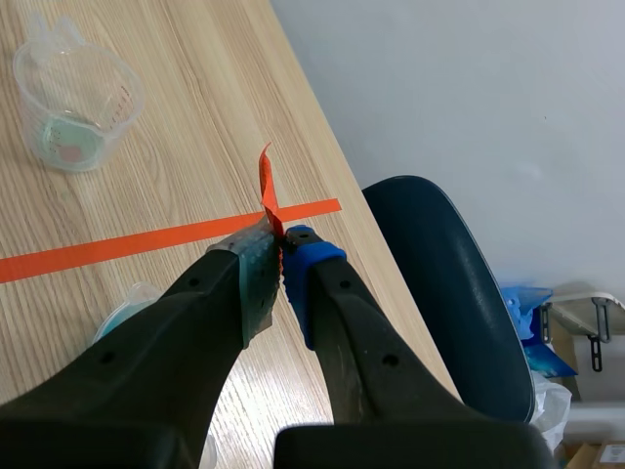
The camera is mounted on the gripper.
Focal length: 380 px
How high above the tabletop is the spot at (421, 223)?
37 mm
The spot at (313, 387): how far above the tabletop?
0 mm
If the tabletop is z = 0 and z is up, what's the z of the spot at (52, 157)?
22 mm
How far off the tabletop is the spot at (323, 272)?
297 mm
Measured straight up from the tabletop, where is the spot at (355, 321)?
312 mm
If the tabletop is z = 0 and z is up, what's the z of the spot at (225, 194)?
0 mm
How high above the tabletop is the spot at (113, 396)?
303 mm
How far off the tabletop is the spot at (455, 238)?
63 mm
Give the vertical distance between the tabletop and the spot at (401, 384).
324 mm
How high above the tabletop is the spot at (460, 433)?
339 mm
